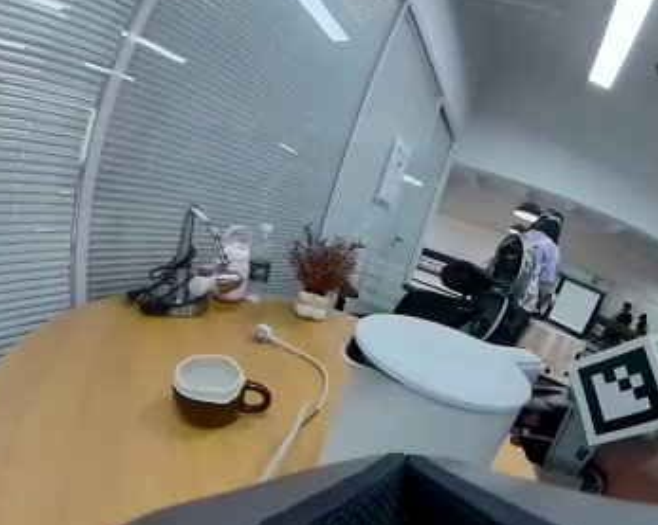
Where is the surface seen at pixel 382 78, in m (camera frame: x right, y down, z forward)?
(0.244, -1.033, 1.500)

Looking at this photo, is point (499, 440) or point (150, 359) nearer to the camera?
point (499, 440)

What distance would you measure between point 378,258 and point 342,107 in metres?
1.274

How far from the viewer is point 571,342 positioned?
169.0cm

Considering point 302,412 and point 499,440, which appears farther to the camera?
point 302,412

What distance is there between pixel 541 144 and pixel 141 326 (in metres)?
3.665

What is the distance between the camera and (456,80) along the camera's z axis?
232.3 centimetres

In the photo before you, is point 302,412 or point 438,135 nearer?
point 302,412

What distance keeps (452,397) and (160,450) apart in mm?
354

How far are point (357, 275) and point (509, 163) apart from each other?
7.448ft

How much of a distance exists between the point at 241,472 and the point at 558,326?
2567 millimetres

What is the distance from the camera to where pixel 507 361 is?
182 millimetres

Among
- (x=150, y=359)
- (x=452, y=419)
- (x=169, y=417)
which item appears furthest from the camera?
(x=150, y=359)

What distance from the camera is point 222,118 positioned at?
903 mm

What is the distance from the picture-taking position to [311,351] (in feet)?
2.112

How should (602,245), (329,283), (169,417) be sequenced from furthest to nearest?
(602,245) → (329,283) → (169,417)

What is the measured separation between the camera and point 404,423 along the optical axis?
0.453 ft

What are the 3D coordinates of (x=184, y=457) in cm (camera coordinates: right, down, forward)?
(-18.6, 22.0, 29.0)

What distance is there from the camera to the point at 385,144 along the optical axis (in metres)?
1.818

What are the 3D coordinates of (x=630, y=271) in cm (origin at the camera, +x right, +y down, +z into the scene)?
(386.2, -8.4, 247.0)

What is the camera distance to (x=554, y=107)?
8.140ft

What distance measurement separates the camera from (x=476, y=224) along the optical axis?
349.0cm

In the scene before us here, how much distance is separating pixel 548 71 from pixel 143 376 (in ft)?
13.698
